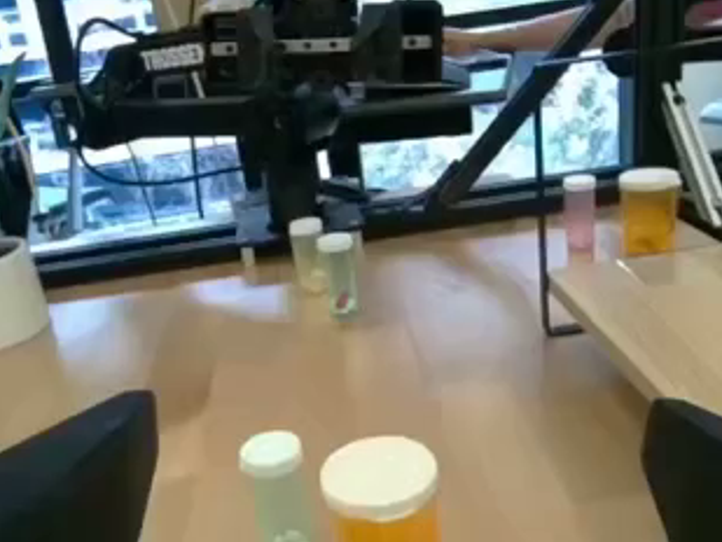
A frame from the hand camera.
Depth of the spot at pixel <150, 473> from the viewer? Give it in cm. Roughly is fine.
10
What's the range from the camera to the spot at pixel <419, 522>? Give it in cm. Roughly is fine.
28
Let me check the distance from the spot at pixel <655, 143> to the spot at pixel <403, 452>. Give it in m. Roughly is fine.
0.58
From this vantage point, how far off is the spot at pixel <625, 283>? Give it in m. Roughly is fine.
0.47
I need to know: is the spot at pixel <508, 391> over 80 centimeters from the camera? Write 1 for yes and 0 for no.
0
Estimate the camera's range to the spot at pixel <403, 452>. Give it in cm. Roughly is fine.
30
